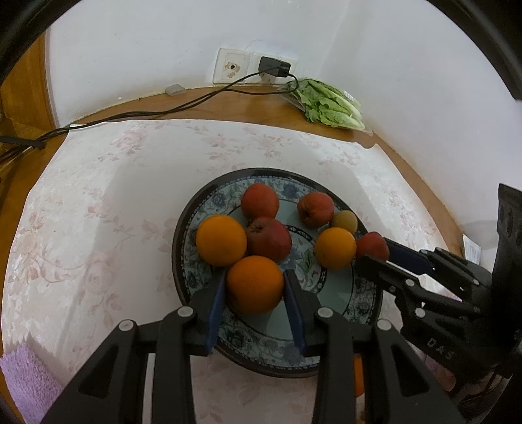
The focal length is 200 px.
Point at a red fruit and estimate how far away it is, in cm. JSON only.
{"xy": [316, 206], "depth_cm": 16.0}
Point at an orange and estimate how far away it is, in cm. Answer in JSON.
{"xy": [220, 236], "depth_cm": 11.4}
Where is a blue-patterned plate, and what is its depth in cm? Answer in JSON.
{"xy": [260, 342], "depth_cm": 10.9}
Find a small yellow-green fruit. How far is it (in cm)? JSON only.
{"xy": [345, 219], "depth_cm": 16.3}
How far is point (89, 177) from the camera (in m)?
0.150
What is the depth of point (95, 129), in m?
0.196
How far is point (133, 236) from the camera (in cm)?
13.3
